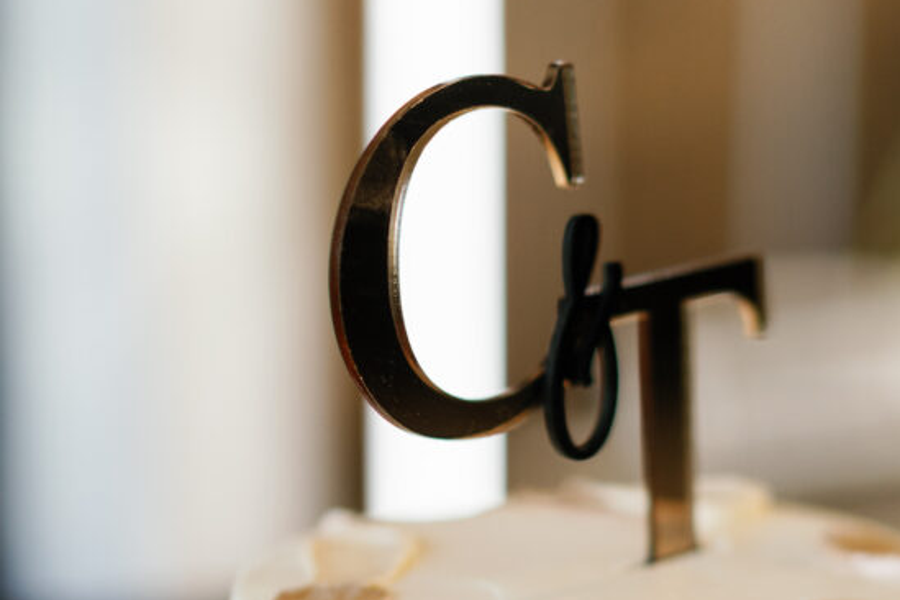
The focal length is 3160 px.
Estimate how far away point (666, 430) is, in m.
0.704
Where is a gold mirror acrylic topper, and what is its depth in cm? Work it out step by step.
Pixel: (572, 322)
Edge pixels: (361, 161), (690, 450)
Size in the image = sqrt((690 - 361)^2 + (450 - 161)^2) = 438 px
Actual size: about 9.2 cm
Depth = focal length * actual size / size in the image = 3160 * 9.2 / 438 = 66.4 cm
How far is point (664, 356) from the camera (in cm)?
69.8
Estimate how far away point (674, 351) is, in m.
0.700
